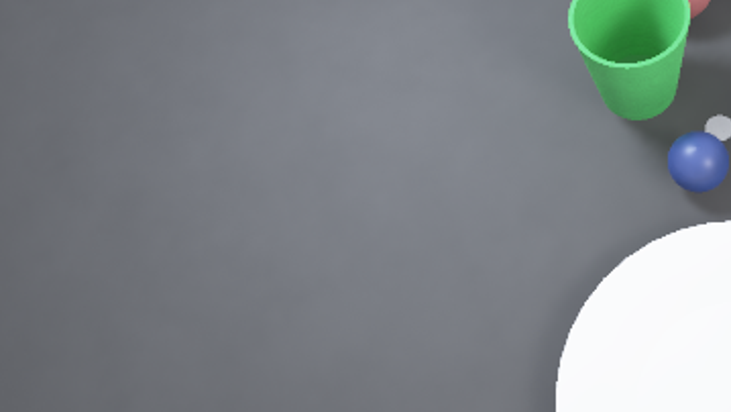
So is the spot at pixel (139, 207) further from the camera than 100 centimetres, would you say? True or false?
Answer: False.
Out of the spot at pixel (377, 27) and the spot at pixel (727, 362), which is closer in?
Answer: The spot at pixel (727, 362).
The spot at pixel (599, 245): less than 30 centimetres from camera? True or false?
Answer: False.
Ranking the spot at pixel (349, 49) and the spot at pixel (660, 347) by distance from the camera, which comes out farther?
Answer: The spot at pixel (349, 49).
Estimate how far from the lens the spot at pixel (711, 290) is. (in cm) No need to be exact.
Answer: 60 centimetres.
